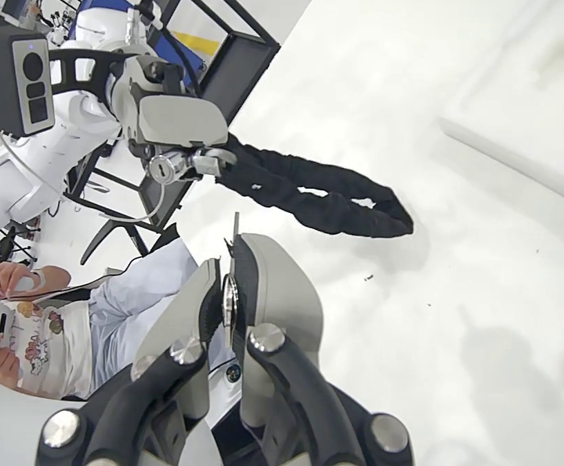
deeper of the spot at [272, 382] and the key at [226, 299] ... the key at [226, 299]
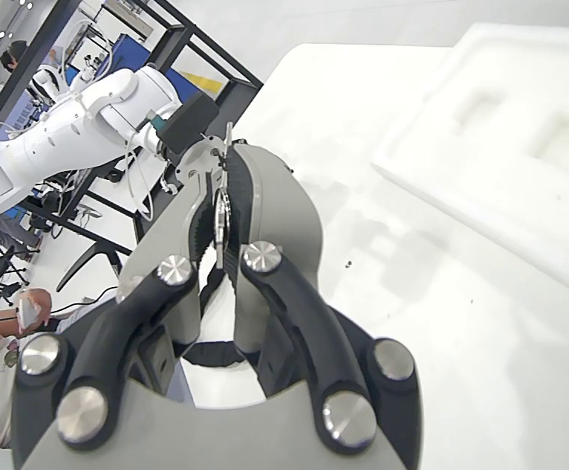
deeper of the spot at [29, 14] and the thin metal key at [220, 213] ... the spot at [29, 14]
